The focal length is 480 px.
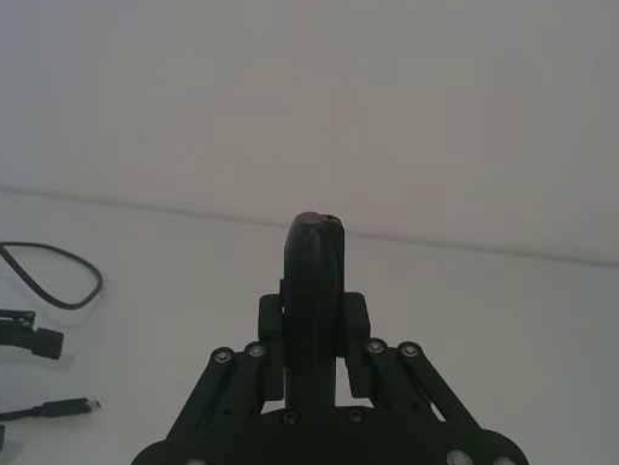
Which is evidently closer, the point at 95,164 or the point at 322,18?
the point at 322,18

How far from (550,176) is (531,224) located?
0.06 metres

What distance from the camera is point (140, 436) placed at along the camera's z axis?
324 millimetres

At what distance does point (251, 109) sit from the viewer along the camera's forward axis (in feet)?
1.80

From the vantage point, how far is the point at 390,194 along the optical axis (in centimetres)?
55.9

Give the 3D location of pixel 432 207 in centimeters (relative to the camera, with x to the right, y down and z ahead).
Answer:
(14.2, -2.9, 55.2)

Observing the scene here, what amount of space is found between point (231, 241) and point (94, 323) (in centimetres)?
18.0

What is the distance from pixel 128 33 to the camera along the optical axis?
53.6cm

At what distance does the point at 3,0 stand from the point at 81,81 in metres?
0.13

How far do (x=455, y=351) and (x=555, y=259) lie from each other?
231 mm

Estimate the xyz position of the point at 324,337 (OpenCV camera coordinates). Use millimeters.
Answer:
(5, 35, 159)

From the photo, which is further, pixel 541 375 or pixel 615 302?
pixel 615 302

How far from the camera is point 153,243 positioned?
53.5cm

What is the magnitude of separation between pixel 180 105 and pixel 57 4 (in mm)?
186

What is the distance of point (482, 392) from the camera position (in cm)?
37.9

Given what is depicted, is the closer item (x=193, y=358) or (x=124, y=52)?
(x=193, y=358)

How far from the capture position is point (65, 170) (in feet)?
2.14

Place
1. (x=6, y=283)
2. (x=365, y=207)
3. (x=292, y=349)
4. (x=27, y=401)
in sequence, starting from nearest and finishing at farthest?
(x=292, y=349), (x=27, y=401), (x=6, y=283), (x=365, y=207)

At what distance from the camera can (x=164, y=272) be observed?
48.8cm

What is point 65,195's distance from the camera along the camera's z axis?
66.7cm

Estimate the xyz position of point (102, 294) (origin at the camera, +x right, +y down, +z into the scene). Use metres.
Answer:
(-0.201, 0.060, 0.453)

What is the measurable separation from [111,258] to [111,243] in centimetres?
3.3

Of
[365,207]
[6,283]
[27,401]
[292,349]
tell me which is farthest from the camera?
[365,207]
